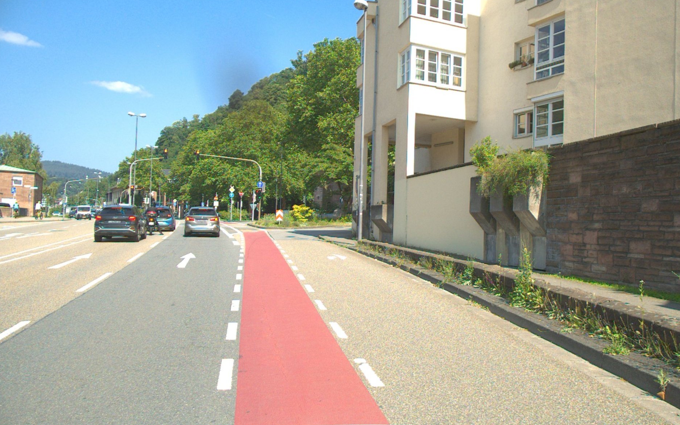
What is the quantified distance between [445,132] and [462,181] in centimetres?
1080

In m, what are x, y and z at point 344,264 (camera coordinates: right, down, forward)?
(0.14, 1.43, 16.64)

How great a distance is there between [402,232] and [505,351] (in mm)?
18293

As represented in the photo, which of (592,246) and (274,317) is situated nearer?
(274,317)

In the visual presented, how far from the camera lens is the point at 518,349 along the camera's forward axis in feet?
21.9

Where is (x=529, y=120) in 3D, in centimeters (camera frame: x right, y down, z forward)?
(769, -356, 2359)

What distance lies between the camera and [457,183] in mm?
19687

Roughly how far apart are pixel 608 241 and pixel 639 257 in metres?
0.95

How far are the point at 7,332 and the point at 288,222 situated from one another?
1459 inches

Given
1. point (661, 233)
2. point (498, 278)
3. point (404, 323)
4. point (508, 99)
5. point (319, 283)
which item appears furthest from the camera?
point (508, 99)

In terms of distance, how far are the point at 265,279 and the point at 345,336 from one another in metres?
5.85

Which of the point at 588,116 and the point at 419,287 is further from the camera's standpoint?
the point at 588,116

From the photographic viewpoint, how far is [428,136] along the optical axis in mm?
31634

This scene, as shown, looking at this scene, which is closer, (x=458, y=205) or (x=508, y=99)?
(x=458, y=205)

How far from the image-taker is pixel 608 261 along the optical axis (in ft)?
40.2

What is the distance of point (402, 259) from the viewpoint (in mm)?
17554

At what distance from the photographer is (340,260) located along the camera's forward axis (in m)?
18.3

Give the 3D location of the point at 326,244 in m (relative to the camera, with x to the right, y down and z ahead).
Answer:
(-0.63, 1.37, 26.32)

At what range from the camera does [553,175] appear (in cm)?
1427

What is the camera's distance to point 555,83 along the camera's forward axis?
807 inches

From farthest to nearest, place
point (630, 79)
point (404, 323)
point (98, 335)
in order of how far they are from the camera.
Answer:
point (630, 79) → point (404, 323) → point (98, 335)

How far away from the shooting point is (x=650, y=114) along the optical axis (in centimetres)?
1740

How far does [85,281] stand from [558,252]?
424 inches
